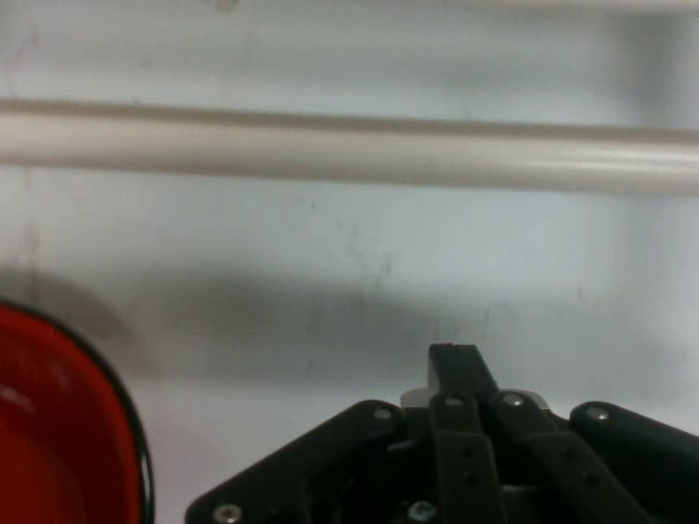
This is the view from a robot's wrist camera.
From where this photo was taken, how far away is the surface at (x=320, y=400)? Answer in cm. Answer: 28.0 cm
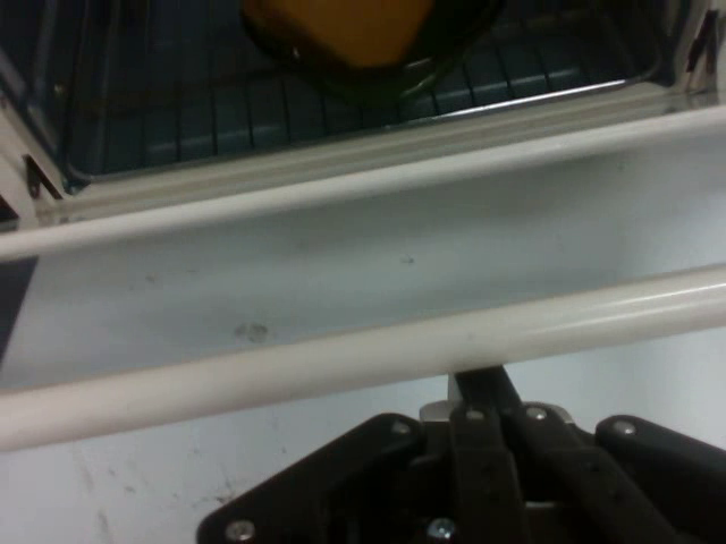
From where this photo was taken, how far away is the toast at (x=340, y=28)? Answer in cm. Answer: 40.3 cm
